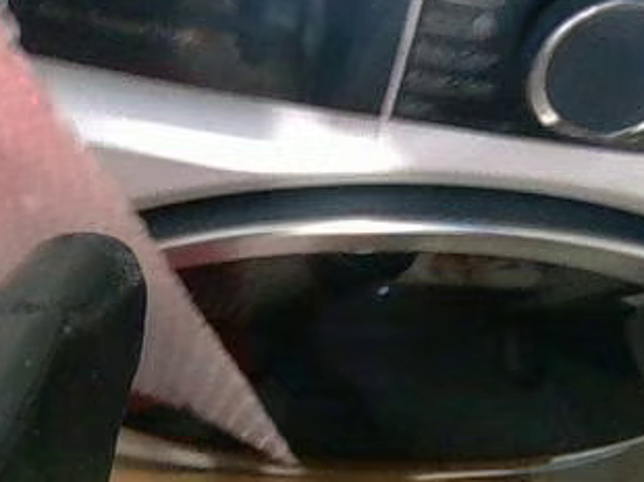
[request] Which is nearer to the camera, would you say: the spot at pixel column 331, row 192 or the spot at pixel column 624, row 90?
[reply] The spot at pixel column 624, row 90.
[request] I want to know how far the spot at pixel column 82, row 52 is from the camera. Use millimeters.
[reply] 274 millimetres.
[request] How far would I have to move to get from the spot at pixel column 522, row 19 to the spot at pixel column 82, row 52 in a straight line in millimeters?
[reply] 140 millimetres.
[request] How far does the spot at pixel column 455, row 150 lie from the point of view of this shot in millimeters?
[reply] 297 millimetres.
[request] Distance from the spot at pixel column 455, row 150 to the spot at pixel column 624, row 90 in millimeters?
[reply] 65 millimetres.
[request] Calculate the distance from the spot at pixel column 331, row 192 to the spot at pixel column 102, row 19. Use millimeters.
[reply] 106 millimetres.
